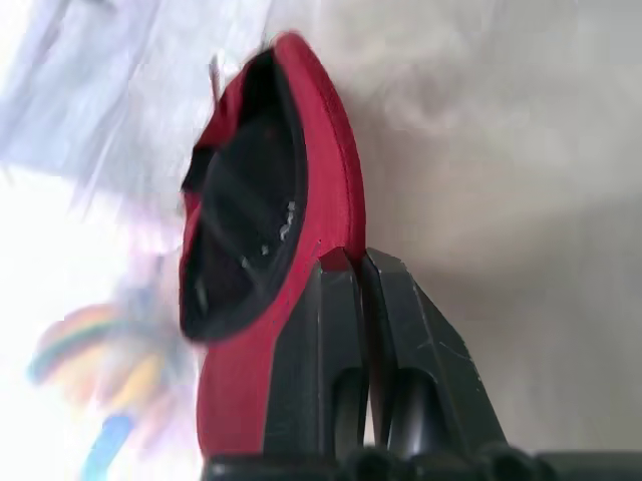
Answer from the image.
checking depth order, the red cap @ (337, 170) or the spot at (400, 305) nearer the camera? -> spot at (400, 305)
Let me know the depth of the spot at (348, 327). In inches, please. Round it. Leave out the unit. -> 3
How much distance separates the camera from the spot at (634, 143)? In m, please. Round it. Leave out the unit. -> 0.09
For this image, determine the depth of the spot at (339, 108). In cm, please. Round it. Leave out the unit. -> 12
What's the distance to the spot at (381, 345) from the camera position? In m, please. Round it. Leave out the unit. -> 0.07
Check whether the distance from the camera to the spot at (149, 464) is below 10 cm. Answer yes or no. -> No
